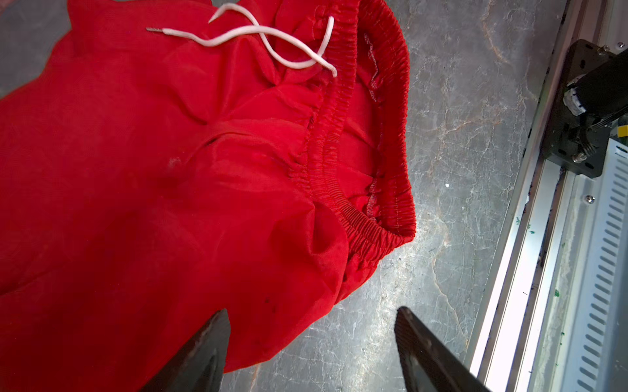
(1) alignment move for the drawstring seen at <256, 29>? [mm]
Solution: 57 millimeters left; 131 millimeters up
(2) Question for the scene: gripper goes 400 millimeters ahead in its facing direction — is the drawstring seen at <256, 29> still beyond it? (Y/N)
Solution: N
